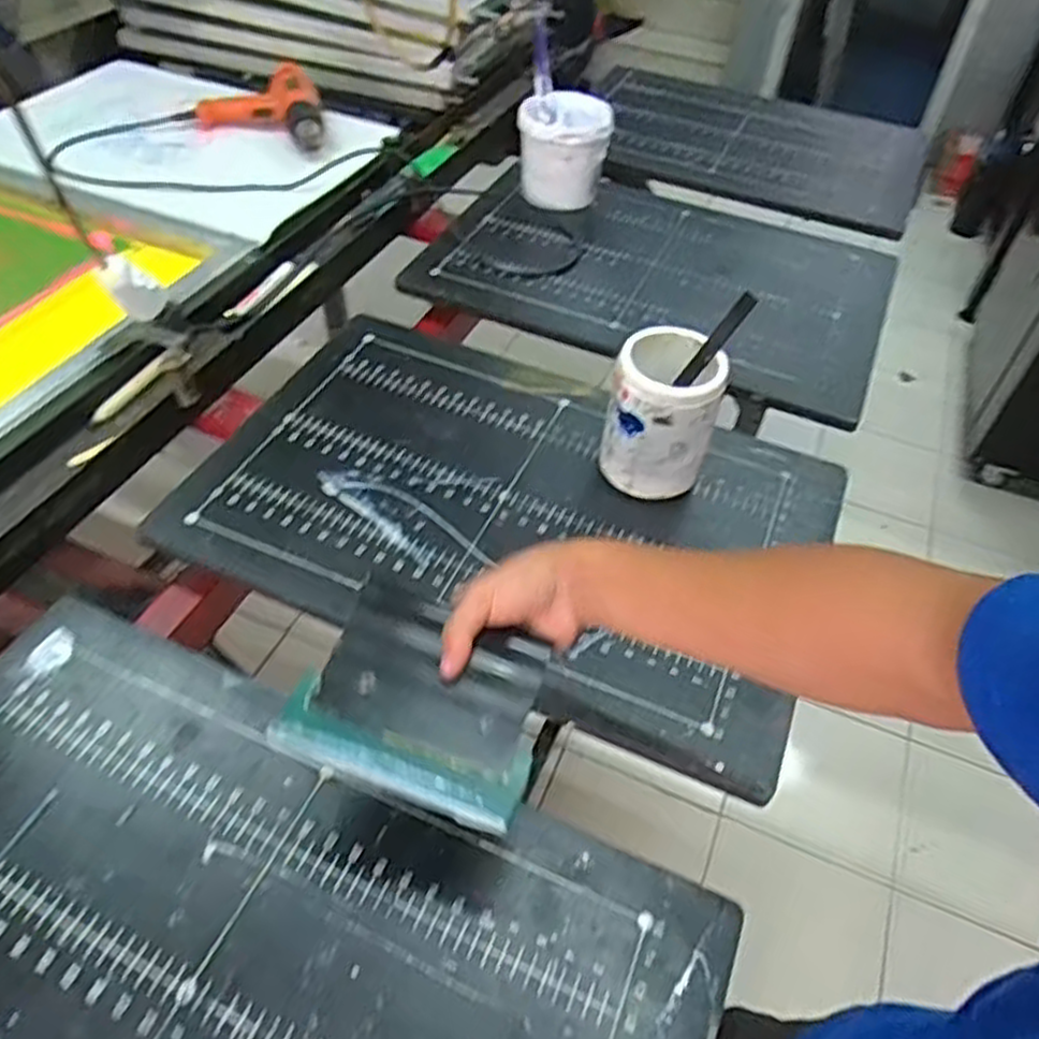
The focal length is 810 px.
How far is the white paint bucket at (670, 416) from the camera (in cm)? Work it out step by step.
Edges: (685, 328), (633, 498)
True span ≈ 17.2 cm
Apparent span = sqrt((685 - 633)^2 + (498 - 328)^2) = 178 px
Distance = focal length * true span / apparent span = 810 * 17.2 / 178 = 78.3 cm
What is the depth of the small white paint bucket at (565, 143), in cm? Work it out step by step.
Edges: (565, 90), (565, 211)
True span ≈ 17.6 cm
Apparent span = 211 - 90 = 121 px
Distance = focal length * true span / apparent span = 810 * 17.6 / 121 = 117.8 cm
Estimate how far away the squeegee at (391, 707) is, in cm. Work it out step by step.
Edges: (292, 693), (523, 793)
True span ≈ 16.9 cm
Apparent span = sqrt((523 - 292)^2 + (793 - 693)^2) = 252 px
Distance = focal length * true span / apparent span = 810 * 16.9 / 252 = 54.3 cm
